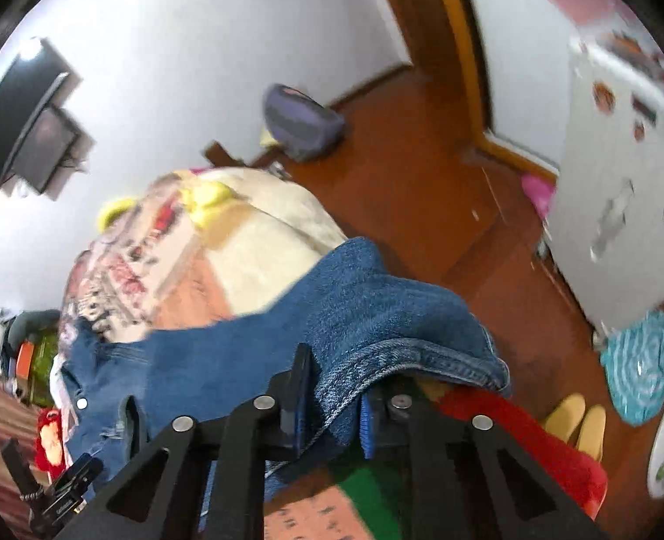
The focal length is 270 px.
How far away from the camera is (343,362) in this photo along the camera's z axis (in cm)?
9.3

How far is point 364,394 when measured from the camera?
3.29 inches

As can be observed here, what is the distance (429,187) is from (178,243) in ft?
2.91

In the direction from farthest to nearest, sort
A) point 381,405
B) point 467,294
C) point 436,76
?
point 436,76
point 467,294
point 381,405

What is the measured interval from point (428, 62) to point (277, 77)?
98.3cm

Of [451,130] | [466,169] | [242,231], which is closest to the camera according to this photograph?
[242,231]

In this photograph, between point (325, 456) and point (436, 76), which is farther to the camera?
point (436, 76)

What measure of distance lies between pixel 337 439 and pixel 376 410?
0.03 m

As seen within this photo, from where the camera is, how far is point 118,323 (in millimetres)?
332

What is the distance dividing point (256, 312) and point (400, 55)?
211.6 centimetres

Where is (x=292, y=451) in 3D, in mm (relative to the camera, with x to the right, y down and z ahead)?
(-11, 50, 62)

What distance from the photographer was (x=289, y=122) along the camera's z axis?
1.21 meters

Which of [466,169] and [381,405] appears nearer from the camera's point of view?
[381,405]

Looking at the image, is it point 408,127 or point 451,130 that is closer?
point 451,130

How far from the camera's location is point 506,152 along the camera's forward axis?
0.77m

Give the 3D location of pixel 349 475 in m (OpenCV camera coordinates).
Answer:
(0.010, 0.120, 0.124)

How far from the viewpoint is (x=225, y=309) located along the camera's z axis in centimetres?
24.2

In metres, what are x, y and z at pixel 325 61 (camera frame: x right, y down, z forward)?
(-0.037, -1.277, 1.287)

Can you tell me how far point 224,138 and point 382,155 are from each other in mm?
876

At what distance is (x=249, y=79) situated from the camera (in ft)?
3.77

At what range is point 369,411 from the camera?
0.07 m

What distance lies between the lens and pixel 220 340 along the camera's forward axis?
20.2cm

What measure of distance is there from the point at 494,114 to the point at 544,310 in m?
0.69
